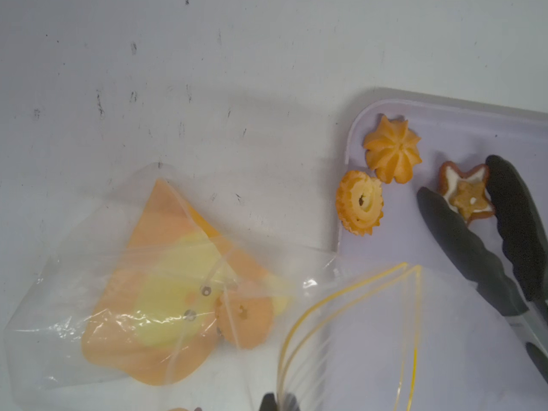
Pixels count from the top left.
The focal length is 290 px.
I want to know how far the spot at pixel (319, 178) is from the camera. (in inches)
8.7
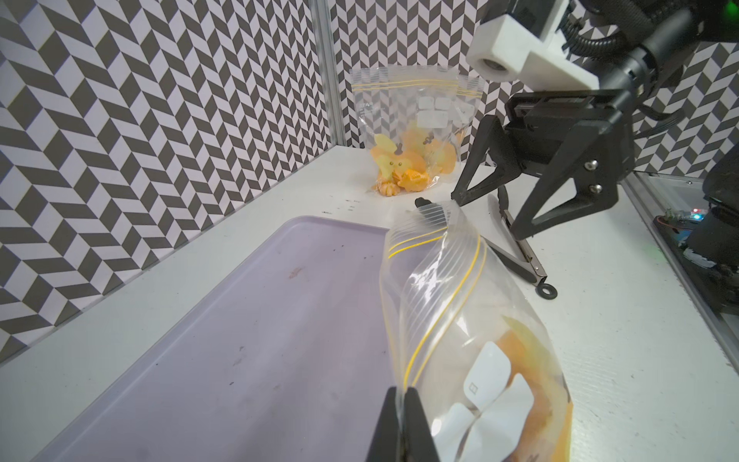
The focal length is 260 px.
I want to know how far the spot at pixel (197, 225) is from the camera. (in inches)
17.9
